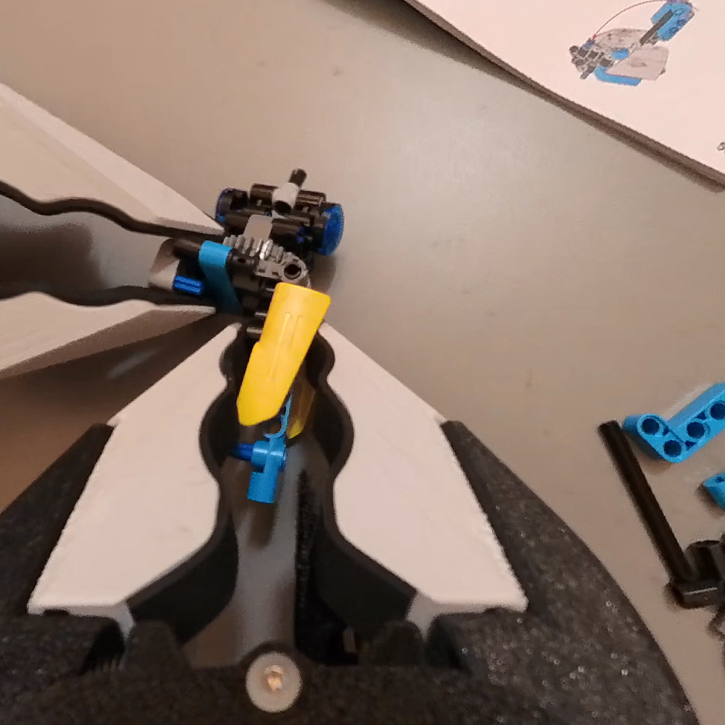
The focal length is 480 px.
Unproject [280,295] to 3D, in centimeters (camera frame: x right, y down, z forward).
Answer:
(-2.3, -1.7, 12.2)

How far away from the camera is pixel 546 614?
0.216 ft

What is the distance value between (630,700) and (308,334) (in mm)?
90

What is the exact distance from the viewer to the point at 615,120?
0.171 meters

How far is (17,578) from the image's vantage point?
0.057 metres

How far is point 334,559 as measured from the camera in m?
0.070

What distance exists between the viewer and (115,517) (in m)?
0.068

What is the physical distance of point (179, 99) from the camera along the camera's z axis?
173 millimetres

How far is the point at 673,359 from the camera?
0.164 m

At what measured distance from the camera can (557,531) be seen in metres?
0.078

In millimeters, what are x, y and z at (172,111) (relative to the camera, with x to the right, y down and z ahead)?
(-73, -94, 173)

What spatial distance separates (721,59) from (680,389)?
103 millimetres

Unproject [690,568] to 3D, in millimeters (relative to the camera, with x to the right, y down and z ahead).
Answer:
(89, 59, 152)

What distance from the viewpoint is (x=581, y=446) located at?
0.160m
